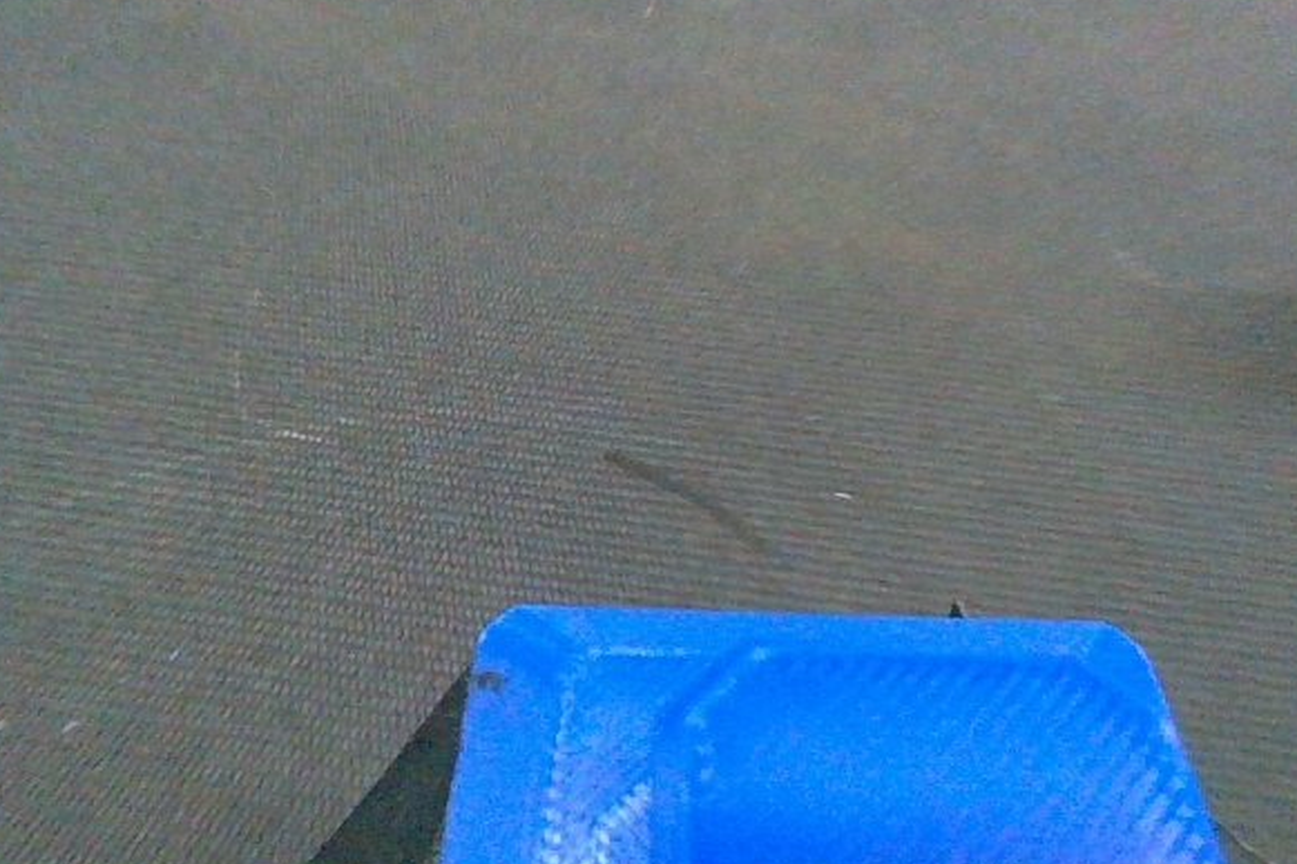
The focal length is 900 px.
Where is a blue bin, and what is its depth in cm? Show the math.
Pixel: (708, 789)
Edge pixels: (454, 786), (1197, 786)
Size in pixels = 1197 − 454 = 743 px
Actual size ≈ 5.3 cm
Depth = focal length × actual size ÷ size in pixels = 900 × 5.3 ÷ 743 = 6.4 cm
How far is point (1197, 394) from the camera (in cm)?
20.6
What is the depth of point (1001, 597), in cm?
17.5
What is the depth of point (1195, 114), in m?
0.267
